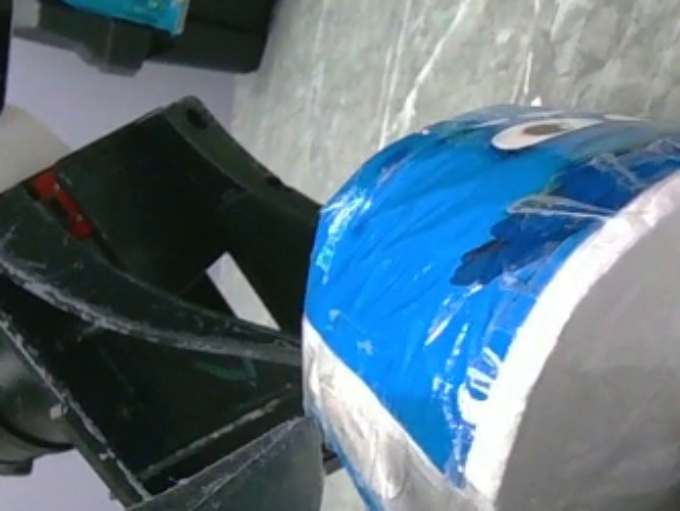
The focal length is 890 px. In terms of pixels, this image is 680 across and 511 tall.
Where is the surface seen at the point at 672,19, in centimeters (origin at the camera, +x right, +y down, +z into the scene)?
(9.9, -7.1, 25.7)

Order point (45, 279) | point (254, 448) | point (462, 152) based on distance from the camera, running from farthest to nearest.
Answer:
1. point (45, 279)
2. point (462, 152)
3. point (254, 448)

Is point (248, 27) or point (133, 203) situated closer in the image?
point (133, 203)

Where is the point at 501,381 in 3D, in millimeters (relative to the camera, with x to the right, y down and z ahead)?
(21, 16, 113)

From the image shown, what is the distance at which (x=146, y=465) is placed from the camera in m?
0.241

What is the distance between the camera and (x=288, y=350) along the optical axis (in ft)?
0.749

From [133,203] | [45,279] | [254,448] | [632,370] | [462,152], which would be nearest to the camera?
[632,370]

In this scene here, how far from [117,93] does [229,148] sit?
56.6 centimetres

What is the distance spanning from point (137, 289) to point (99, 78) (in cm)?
63.4

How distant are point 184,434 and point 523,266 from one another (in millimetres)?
149

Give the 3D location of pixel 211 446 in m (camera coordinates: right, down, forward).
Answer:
(-0.032, 0.050, 0.239)

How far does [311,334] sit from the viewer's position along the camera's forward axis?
17.4 cm

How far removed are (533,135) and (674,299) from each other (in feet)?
0.157

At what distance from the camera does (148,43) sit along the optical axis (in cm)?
67.7

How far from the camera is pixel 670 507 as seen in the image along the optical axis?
0.398ft

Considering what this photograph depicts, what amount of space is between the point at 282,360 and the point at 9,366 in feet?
0.311

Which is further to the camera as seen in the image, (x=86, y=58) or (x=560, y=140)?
(x=86, y=58)

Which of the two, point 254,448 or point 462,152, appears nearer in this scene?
point 254,448

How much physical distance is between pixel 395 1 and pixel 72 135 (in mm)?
438

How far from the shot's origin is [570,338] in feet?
0.352

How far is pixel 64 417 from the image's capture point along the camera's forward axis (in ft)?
0.779

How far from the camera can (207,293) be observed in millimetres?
307

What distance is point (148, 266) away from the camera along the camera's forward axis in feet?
0.923
